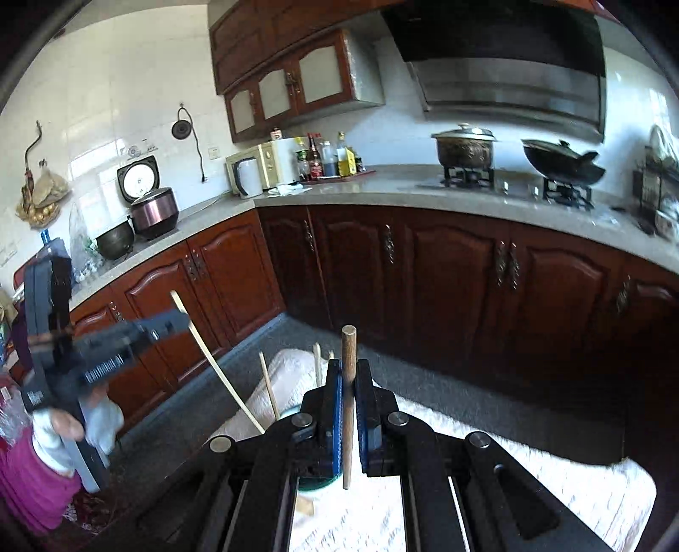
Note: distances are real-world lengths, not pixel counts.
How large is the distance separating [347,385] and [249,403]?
0.474 meters

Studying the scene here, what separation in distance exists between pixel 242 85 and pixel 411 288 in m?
1.627

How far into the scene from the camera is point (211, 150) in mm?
1402

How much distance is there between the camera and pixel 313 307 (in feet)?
4.687

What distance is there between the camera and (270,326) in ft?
5.156

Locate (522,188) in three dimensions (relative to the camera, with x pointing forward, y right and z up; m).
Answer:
(0.690, 0.629, 0.395)

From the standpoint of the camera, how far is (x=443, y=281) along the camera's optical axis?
33.48 inches

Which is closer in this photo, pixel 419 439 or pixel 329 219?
pixel 419 439

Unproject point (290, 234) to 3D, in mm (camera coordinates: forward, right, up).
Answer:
(1213, -248, 322)

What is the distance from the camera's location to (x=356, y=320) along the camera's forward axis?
1249 millimetres

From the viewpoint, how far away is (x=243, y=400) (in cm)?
115.4

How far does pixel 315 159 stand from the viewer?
123.2 cm

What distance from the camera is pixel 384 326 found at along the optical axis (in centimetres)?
115.4

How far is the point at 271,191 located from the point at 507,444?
1328mm

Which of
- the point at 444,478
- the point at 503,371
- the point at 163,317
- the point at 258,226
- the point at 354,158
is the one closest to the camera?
the point at 444,478

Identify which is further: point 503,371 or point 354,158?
point 354,158

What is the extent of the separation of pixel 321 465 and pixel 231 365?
1.460m

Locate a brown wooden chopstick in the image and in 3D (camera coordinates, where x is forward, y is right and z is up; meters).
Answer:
(348, 382), at (0.108, 0.003, -0.034)
